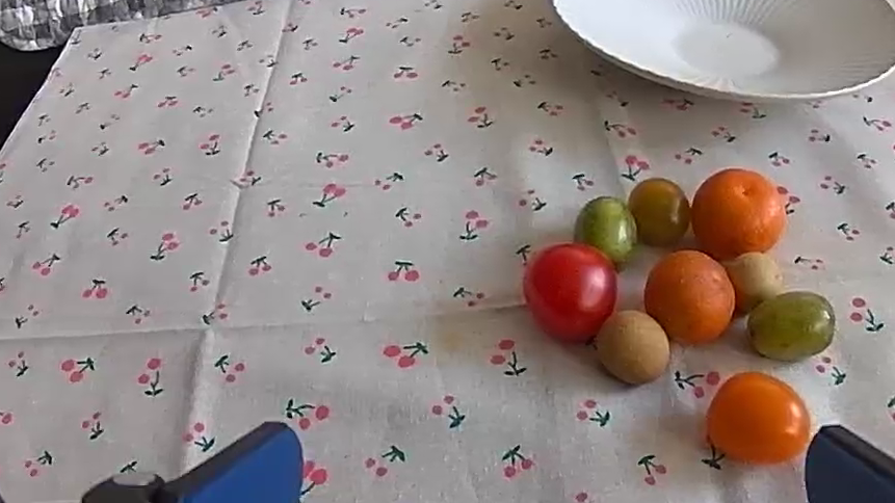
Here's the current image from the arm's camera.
Q1. To move the white ribbed plate at (730, 12) toward the frame edge it is already nearest, should the wrist yaw right or left?
A1. Left

Q2. Sorting the orange tomato at (758, 418) and the red tomato at (570, 291) by pixel x in ascending order, which comes first, the orange tomato at (758, 418) or the red tomato at (570, 291)?
A2. The red tomato

Q3. With x growing to the right, is centre_x minus the white ribbed plate at (730, 12)'s x greater than zero?
A3. No

Q4. Is the orange tomato at (758, 418) closest to the left or right edge of the photo?
A4. Right

